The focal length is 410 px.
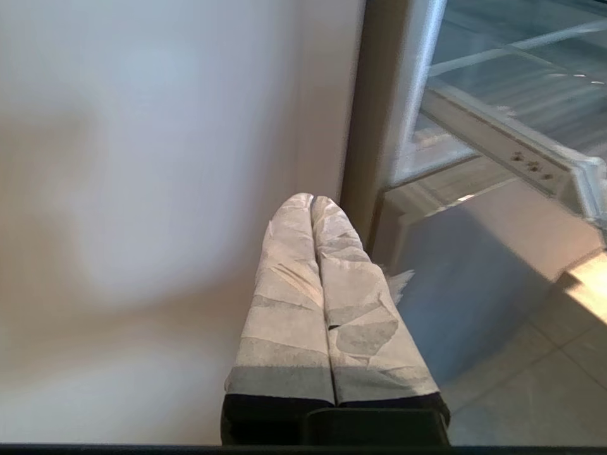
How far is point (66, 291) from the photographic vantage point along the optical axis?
0.406 m

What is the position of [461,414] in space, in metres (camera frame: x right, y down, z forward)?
(0.421, 0.504, 1.147)

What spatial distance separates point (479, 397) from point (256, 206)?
3.356 feet

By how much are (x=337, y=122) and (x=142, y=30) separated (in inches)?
8.88

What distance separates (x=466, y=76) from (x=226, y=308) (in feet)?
1.531

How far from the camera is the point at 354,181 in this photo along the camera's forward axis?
55.6cm

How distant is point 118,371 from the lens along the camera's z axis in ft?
1.772

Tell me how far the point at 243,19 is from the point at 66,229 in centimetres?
23.8

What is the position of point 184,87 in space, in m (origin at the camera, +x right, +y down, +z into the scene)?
(-0.099, -0.116, 0.336)

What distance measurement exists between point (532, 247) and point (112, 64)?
0.772m

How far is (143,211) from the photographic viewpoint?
394 mm

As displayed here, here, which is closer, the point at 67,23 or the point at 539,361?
the point at 67,23

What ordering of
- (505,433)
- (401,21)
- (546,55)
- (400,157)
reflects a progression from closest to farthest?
(401,21), (400,157), (546,55), (505,433)

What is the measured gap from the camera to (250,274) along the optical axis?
55.2cm

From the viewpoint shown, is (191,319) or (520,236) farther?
(520,236)

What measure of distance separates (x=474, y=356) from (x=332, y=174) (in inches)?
35.31

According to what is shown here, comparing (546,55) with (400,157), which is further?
(546,55)

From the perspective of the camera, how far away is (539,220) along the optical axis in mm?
729

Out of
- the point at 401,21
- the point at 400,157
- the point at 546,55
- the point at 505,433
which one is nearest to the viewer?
the point at 401,21

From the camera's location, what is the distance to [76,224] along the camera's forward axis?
36.4 centimetres

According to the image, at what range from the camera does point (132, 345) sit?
1.701ft

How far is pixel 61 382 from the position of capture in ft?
1.617

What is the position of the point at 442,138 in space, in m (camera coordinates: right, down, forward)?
(0.176, -0.116, 0.554)
